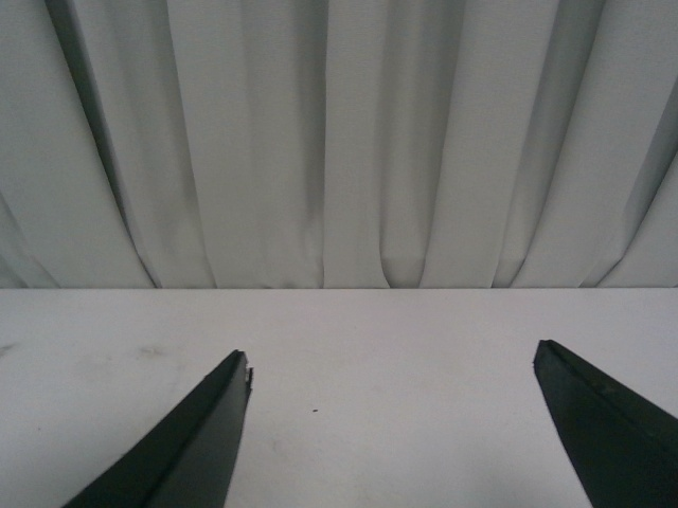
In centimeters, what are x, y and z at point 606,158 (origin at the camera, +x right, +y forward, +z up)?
(28.3, 44.2, 10.7)

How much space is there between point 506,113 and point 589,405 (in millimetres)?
391

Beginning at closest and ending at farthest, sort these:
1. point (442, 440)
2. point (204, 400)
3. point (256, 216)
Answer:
point (204, 400) < point (442, 440) < point (256, 216)

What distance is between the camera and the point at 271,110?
420 mm

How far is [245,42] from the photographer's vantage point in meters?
0.380

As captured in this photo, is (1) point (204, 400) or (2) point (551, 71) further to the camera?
(2) point (551, 71)

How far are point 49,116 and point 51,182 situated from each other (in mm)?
77

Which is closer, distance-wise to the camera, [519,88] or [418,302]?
[519,88]

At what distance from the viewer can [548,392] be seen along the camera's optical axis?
0.096 m

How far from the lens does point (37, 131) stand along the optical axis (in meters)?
0.433

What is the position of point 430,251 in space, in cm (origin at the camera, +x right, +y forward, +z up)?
(11.4, 52.6, 1.0)

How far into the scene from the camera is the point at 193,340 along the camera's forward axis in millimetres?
496

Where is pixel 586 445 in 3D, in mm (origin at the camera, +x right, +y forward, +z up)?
(49, 83, -37)

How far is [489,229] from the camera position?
498 millimetres

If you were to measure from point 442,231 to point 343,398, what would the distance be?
0.225 m

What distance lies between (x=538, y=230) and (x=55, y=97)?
54.8 centimetres

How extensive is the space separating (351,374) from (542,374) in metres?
0.366

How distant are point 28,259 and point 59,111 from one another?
0.230 metres

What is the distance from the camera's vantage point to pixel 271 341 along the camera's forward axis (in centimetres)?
49.4

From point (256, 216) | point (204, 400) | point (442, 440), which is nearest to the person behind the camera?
point (204, 400)

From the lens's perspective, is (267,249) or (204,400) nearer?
(204,400)

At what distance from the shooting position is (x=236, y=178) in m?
0.456

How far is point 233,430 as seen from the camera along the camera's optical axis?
89 millimetres
